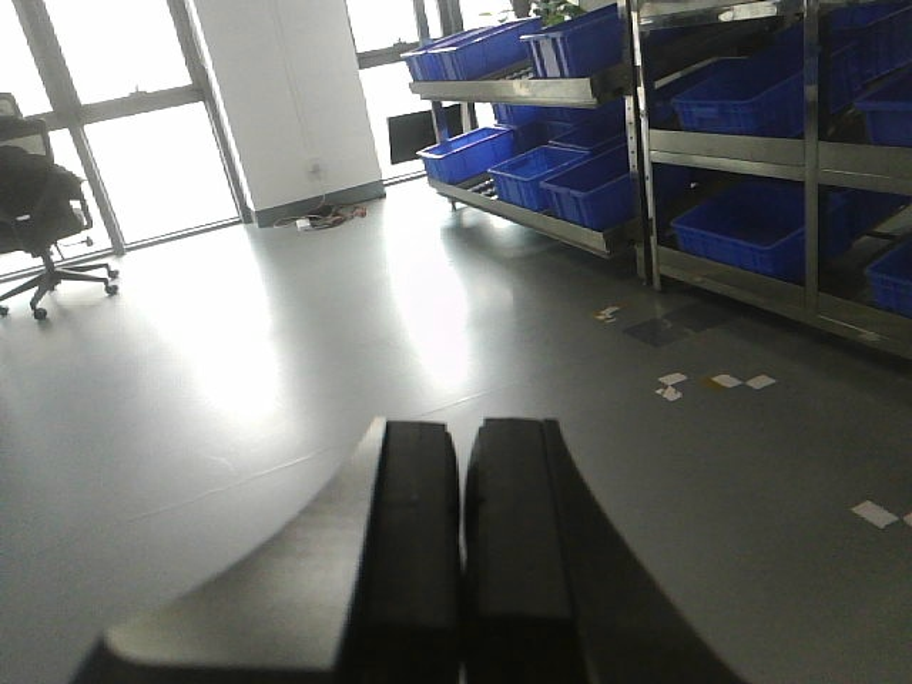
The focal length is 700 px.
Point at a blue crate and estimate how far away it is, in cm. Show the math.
Location: (460, 157)
Opposite edges: (426, 171), (512, 137)
Size in pixels = √((512 − 426)² + (171 − 137)²) = 92 px
Physical size ≈ 50.9 cm
Depth = focal length × physical size ÷ size in pixels = 700 × 50.9 ÷ 92 = 387.3 cm
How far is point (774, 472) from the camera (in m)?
1.520
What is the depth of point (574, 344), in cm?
223.8
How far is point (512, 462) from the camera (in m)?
0.100
